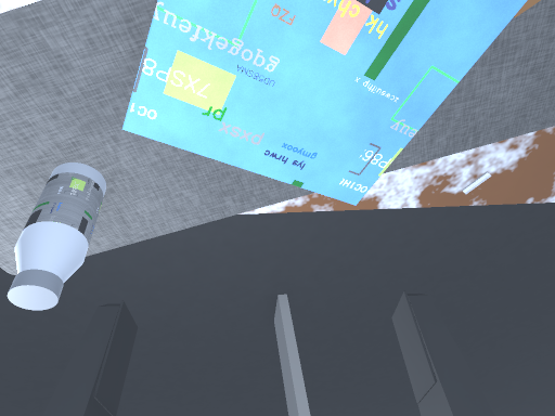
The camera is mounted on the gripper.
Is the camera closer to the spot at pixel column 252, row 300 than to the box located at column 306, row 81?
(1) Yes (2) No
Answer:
2
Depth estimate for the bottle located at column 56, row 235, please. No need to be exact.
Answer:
0.3 m
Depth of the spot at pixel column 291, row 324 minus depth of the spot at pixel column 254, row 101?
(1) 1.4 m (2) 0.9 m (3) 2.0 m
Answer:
1
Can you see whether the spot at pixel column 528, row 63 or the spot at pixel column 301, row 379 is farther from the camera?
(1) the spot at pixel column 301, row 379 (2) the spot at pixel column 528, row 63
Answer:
1
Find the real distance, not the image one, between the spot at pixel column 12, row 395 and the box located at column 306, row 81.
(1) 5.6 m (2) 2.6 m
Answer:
2
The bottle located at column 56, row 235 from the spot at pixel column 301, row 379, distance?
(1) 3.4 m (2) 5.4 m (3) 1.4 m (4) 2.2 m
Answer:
3
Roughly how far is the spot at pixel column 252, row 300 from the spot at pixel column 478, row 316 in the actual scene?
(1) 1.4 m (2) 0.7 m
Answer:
1
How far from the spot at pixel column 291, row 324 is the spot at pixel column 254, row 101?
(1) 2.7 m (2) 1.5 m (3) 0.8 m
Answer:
2
